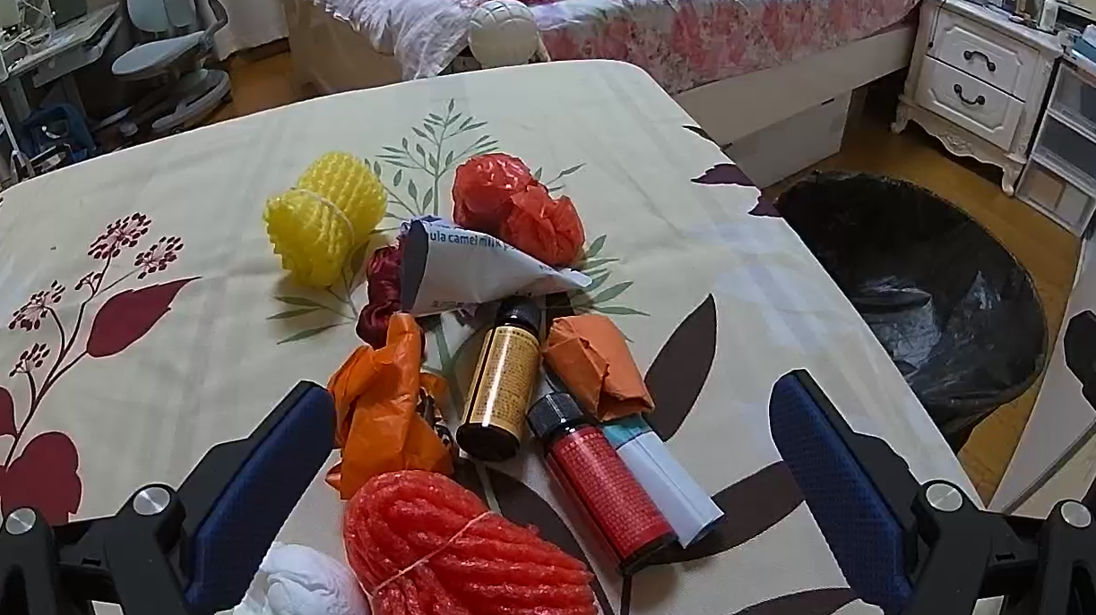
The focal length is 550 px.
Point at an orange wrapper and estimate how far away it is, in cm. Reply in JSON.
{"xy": [597, 363], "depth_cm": 20.3}
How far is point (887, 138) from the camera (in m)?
1.68
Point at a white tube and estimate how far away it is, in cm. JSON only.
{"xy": [668, 480], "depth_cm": 17.5}
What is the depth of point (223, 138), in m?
0.43
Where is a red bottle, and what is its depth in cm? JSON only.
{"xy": [606, 489], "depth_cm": 16.5}
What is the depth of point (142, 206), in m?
0.35
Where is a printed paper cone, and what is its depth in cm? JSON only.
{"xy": [480, 269], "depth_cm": 22.3}
